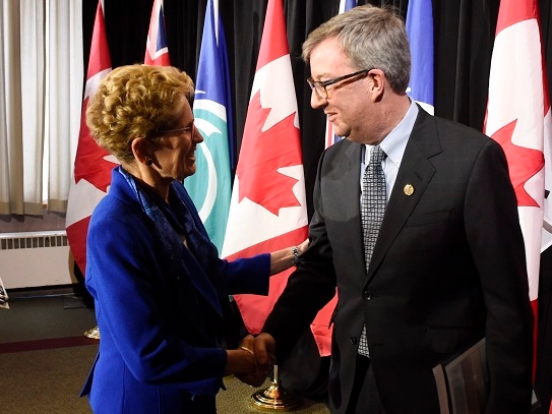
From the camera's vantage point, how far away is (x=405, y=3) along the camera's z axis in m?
3.31

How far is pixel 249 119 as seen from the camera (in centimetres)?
347

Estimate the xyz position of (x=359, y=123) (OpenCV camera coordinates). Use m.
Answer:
(0.19, -0.19, 1.53)

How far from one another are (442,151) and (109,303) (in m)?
0.77

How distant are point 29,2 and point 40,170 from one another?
55.8 inches

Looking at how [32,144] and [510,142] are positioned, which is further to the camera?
[32,144]

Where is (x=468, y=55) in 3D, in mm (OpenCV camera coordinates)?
(836, -659, 2947)

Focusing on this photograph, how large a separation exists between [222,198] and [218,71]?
0.74 meters

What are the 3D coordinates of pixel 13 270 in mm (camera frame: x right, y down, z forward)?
(-2233, 537, 5843)

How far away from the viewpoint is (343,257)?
1.59 meters

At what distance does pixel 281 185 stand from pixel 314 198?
1.53 m

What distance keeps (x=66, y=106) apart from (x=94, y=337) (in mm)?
2181

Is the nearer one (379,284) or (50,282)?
(379,284)

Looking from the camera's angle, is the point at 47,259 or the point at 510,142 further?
the point at 47,259

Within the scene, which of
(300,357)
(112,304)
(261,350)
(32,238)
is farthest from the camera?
(32,238)

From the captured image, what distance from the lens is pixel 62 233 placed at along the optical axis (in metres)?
5.95

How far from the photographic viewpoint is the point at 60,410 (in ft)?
11.5

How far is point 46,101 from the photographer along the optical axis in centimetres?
593

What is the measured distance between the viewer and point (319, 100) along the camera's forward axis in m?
1.60

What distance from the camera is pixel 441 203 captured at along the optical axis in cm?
142

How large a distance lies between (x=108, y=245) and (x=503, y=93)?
5.28 feet

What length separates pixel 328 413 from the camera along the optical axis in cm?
347

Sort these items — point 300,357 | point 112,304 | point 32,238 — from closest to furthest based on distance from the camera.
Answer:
1. point 112,304
2. point 300,357
3. point 32,238
